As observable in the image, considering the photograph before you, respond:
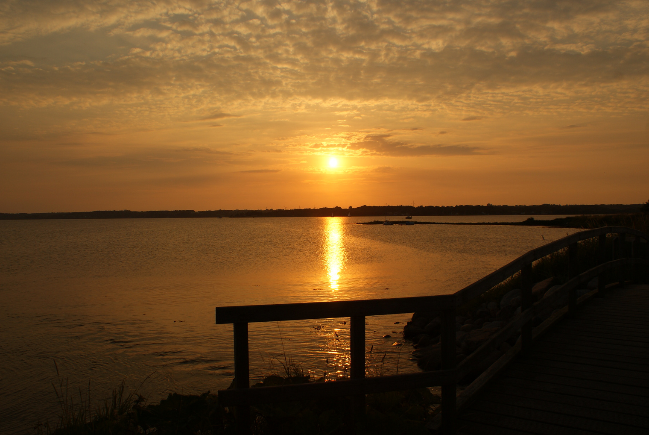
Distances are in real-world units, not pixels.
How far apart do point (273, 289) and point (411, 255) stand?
2213 centimetres

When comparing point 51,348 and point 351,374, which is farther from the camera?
point 51,348

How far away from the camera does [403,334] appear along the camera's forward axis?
13.1 metres

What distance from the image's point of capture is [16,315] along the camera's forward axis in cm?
1662

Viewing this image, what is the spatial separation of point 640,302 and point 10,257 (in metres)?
48.6

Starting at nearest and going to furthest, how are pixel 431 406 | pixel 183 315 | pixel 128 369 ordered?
1. pixel 431 406
2. pixel 128 369
3. pixel 183 315

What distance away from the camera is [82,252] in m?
47.0

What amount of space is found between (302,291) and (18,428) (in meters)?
14.8

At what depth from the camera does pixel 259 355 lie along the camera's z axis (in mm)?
10461

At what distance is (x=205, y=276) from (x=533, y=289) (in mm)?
19714

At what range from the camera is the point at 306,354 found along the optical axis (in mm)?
10829

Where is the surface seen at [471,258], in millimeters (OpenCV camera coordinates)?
(11664, 3276, 36502)

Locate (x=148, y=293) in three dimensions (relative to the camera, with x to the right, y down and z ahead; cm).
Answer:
(-803, 349, 2121)

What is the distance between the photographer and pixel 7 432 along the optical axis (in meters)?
7.08

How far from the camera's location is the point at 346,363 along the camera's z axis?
33.4 ft

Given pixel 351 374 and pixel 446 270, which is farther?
pixel 446 270

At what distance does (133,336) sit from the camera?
13.2 metres

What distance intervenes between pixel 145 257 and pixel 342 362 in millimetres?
34734

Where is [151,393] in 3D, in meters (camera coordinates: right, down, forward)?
(-3.19, 3.26, 8.55)

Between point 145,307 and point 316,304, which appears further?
point 145,307

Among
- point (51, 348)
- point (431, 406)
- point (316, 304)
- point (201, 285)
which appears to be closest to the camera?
point (316, 304)

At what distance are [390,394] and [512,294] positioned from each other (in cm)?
984

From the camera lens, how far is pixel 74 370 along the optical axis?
10.2m
